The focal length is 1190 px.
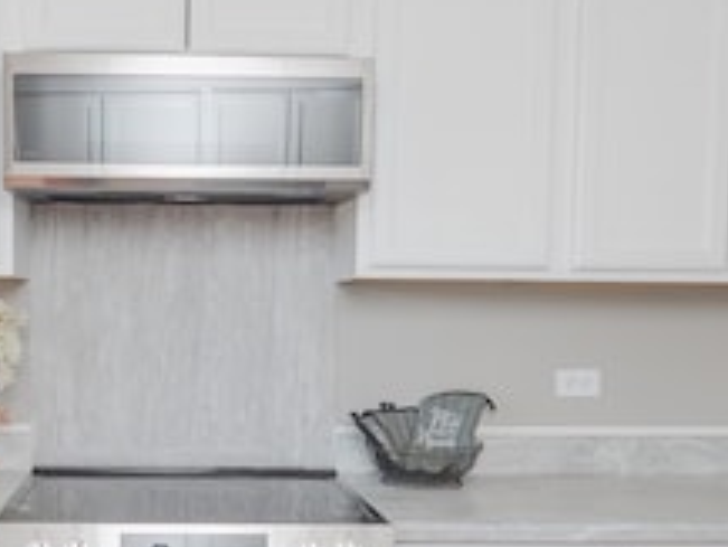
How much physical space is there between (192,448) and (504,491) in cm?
78

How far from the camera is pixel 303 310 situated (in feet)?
10.0

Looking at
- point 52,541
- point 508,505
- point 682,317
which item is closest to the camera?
point 52,541

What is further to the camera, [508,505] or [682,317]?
[682,317]

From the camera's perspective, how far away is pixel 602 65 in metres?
2.91

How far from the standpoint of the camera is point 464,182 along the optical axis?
284cm

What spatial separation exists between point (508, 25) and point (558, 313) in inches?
30.9

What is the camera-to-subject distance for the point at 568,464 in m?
3.20

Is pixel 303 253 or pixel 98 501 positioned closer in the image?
pixel 98 501

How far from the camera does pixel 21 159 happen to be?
8.34 ft

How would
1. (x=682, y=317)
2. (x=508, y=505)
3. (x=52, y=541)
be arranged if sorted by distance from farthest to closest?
(x=682, y=317) → (x=508, y=505) → (x=52, y=541)

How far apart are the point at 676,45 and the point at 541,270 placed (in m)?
0.59

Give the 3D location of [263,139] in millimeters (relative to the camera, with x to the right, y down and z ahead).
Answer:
(-226, -288, 2628)

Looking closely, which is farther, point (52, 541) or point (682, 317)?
point (682, 317)

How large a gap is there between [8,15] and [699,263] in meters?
1.69

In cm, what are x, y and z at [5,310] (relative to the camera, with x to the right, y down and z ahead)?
(-84, 8, 271)

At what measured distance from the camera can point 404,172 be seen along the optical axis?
2809 mm

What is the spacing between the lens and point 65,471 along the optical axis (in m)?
2.89

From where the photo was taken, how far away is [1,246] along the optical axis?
2626 mm

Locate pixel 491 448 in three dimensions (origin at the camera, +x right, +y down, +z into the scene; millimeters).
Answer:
(323, 461, 3161)

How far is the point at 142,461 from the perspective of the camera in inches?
116

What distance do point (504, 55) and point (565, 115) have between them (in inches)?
7.7

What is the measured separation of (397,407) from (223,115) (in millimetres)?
905
